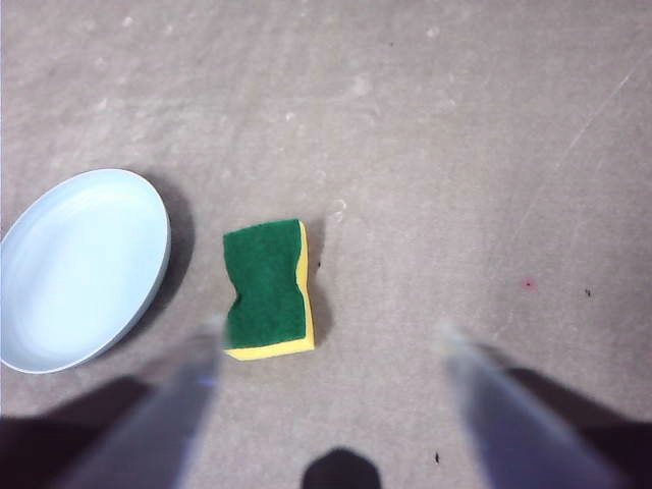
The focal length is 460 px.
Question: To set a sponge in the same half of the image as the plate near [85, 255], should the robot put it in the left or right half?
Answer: left

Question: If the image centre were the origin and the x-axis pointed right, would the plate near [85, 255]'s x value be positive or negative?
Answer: negative

